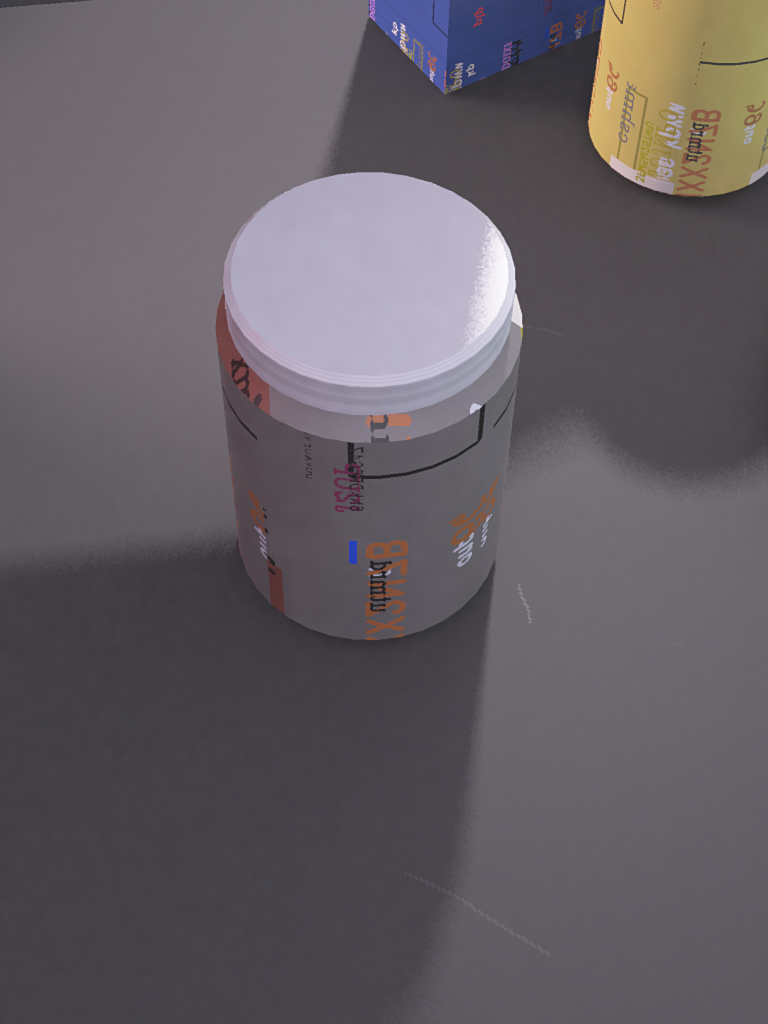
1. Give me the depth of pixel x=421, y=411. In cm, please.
41.5 cm
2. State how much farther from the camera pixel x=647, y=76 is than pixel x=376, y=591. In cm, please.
9.8 cm
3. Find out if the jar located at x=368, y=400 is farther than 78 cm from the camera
no
